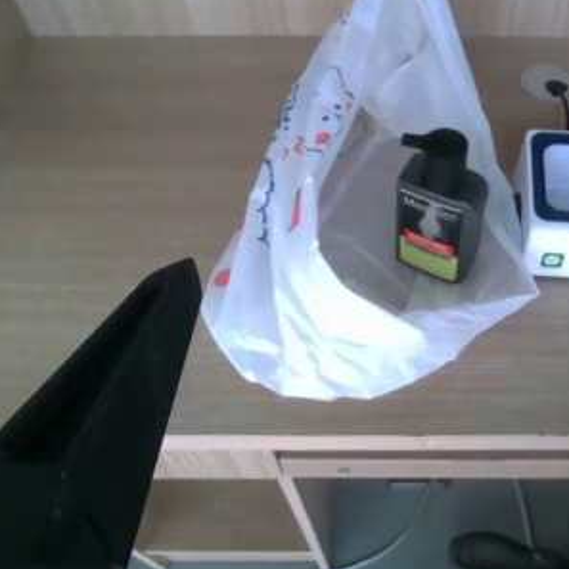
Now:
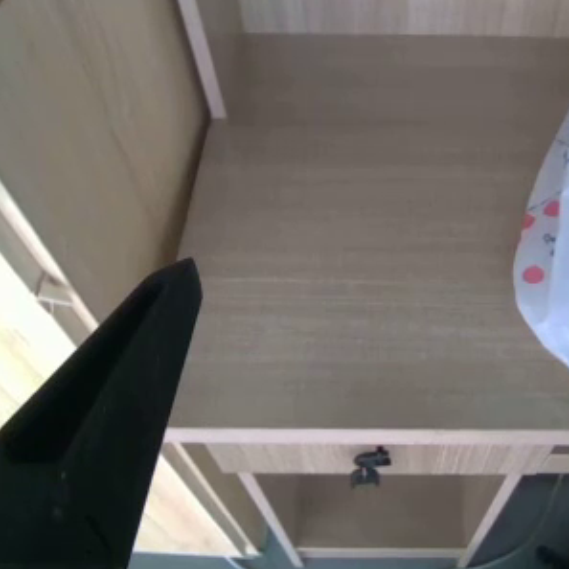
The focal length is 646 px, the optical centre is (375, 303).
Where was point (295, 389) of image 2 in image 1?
out of view
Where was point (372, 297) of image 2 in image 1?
[81, 301]
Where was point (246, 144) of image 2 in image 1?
[1, 149]
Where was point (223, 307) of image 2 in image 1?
out of view
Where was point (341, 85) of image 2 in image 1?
[116, 88]
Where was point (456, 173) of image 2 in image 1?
[205, 175]
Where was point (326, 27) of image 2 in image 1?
[113, 30]
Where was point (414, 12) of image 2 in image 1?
[196, 13]
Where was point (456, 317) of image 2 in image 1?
hidden
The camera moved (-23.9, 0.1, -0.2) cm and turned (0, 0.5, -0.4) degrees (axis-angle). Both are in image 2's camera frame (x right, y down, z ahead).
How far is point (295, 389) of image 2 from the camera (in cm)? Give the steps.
Match in image 1: out of view, so can't triangulate
Estimated depth ≈ 47.6 cm
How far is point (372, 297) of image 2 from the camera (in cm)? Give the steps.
Match in image 1: (81, 301)
Lens distortion: small
Without the rotation = (81, 301) rotated by (0, -0.5, 0.4) degrees = (74, 299)
Parallax in x = 74 − 372 = -298 px
Pixels from centre = 74 − 375 = -301 px
Depth = (focal length × move right − pixels from centre × move ahead) / parallax = (646 × (-23.9) − (-301) × (-0.2)) / (-298) = (-15439.4 − 60.2) / (-298) = -15499.6 / (-298) = 52.0 cm
